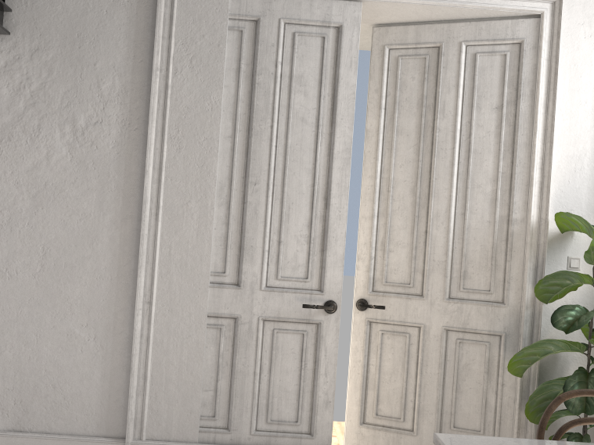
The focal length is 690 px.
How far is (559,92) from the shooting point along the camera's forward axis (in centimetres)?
417

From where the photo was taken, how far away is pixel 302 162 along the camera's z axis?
4156mm

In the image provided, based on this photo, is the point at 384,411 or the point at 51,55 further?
the point at 384,411

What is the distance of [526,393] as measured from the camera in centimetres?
409

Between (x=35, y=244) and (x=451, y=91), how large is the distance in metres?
2.69

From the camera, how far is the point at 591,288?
4.13m

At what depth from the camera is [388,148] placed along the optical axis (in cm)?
451

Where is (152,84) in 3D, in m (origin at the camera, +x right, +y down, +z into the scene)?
(-0.84, -0.80, 4.06)

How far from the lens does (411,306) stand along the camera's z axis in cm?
437

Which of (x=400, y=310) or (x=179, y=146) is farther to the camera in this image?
(x=400, y=310)

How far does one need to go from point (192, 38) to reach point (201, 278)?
55.8 inches

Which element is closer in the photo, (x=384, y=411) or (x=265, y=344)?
(x=265, y=344)

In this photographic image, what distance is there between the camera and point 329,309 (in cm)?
408

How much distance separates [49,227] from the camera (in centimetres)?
406

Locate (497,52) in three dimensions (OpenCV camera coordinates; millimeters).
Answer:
(1227, -1044, 4294)

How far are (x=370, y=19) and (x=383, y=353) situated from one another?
2.15 meters

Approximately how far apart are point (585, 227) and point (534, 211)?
327mm

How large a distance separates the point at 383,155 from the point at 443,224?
601 mm

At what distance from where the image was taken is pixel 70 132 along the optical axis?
408 cm

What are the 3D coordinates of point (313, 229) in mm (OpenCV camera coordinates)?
(98, 43, 4132)

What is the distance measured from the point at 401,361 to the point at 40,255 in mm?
2300
